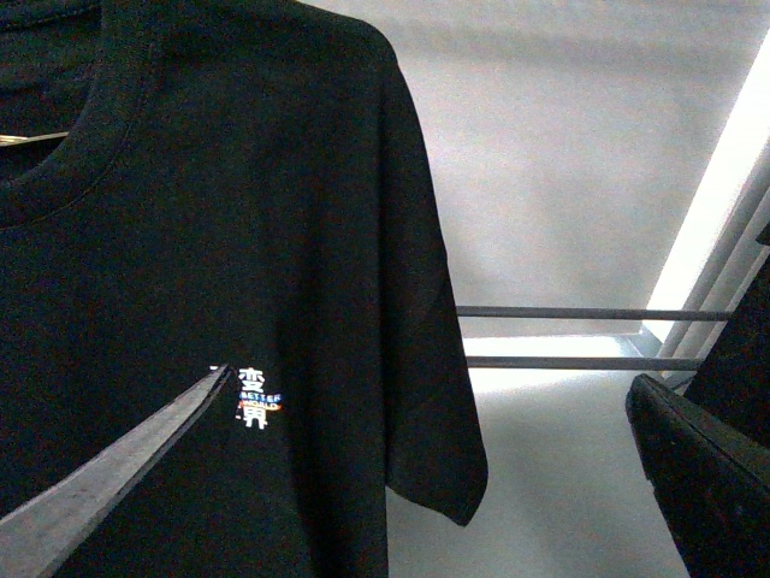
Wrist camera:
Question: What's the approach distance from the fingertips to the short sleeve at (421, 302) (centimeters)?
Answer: 19 cm

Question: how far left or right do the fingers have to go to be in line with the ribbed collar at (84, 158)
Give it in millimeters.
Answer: Left by 151 mm

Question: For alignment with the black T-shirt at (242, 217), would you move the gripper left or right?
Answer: Left

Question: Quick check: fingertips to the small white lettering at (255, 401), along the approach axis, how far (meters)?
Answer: 0.14 m

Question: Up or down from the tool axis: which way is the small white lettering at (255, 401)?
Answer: Down

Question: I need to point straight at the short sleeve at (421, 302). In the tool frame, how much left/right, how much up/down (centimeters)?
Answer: Right by 1 cm and down by 9 cm

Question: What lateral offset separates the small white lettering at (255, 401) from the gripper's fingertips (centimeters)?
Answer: Left by 9 cm

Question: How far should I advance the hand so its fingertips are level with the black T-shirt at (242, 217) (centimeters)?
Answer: 16 cm

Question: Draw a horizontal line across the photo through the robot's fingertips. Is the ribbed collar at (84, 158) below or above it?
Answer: Above

